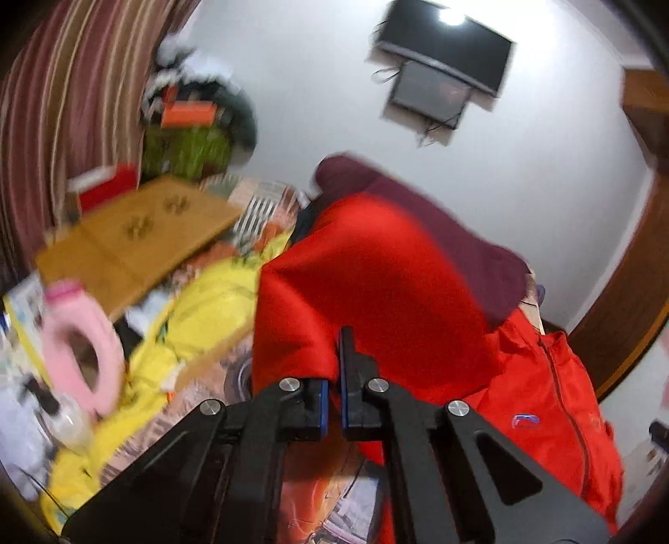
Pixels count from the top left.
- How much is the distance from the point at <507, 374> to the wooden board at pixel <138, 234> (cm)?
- Around 75.6 cm, point to point.
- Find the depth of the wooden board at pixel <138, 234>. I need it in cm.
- About 43.4 cm from the camera.
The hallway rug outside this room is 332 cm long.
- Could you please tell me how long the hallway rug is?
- The hallway rug is 332 cm long.
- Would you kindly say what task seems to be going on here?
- The gripper seems to be handling a piece of red fabric, perhaps to sort or fold clothes.
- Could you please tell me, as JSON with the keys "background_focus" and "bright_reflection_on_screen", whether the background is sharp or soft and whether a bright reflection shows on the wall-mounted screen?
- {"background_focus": "soft", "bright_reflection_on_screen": true}
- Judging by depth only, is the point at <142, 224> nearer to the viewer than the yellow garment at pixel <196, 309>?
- No.
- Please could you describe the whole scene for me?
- A black gripper reaches into a cluttered room, with red fabric at its tips and a maroon cloth just behind. To the left are a yellow cloth, a pink ring-shaped object, a brown wooden-looking panel and a striped curtain. Two dark rectangular panels are mounted on the pale wall at the back.
